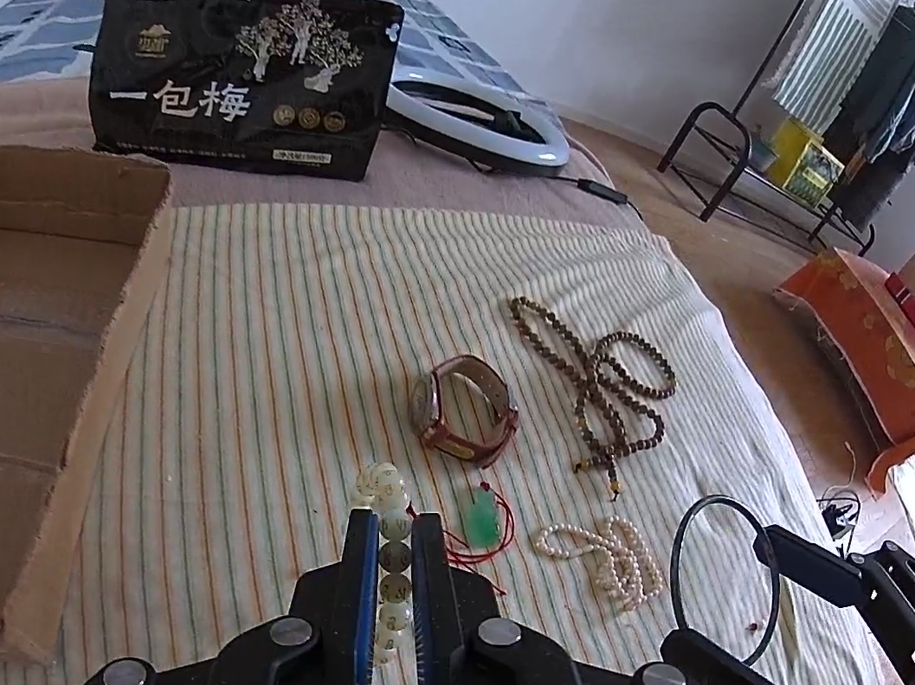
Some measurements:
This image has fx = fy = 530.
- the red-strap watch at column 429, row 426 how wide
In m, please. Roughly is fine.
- 0.06 metres or so.
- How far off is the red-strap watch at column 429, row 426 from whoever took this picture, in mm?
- About 270 millimetres.
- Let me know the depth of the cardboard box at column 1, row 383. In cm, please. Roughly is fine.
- Close to 22 centimetres.
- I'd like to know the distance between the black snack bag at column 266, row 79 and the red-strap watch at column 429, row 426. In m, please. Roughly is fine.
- About 0.29 metres apart.
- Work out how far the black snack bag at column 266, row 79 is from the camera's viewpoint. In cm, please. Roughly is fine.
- Maybe 35 centimetres.
